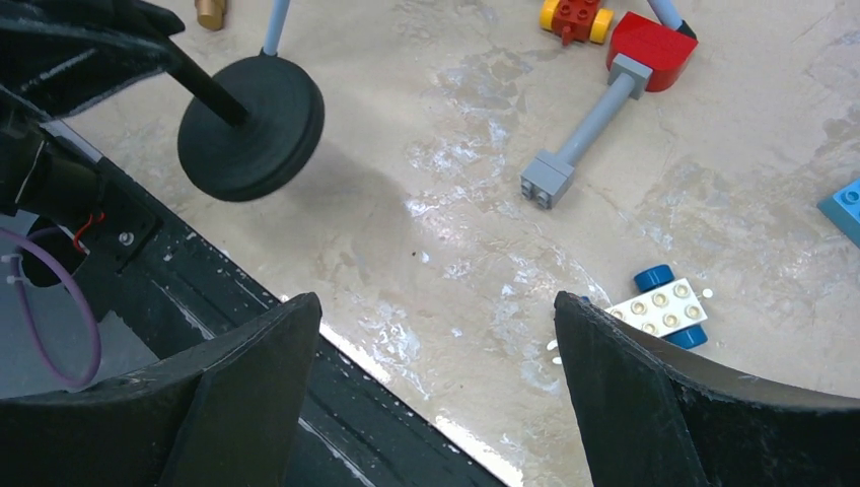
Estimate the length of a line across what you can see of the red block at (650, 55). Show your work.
Real size ~ 6.4 cm
Endpoints: (611, 35), (682, 71)
Apparent size = sqrt((682 - 611)**2 + (71 - 35)**2) = 80 px
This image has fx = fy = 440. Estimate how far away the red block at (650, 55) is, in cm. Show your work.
Depth = focal length * real size / apparent size = 440 * 6.4 / 80 = 35.2 cm
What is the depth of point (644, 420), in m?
0.083
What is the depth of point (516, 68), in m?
0.414
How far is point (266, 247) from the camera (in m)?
0.422
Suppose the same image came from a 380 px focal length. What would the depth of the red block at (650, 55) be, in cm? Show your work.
Depth = focal length * real size / apparent size = 380 * 6.4 / 80 = 30.4 cm
